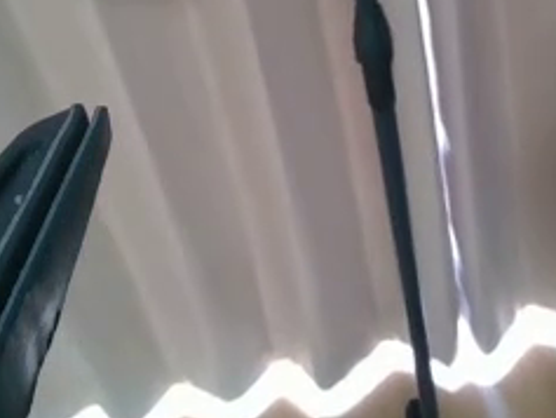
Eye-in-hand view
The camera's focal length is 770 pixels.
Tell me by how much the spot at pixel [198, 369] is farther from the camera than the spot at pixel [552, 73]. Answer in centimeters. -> 34.1
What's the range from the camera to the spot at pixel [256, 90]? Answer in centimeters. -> 101.1
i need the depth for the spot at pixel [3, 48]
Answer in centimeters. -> 93.0
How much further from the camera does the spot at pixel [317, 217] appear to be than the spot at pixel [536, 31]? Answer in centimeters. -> 18.3
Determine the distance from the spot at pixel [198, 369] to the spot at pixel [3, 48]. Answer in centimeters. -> 66.5
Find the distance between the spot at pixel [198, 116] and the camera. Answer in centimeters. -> 103.0
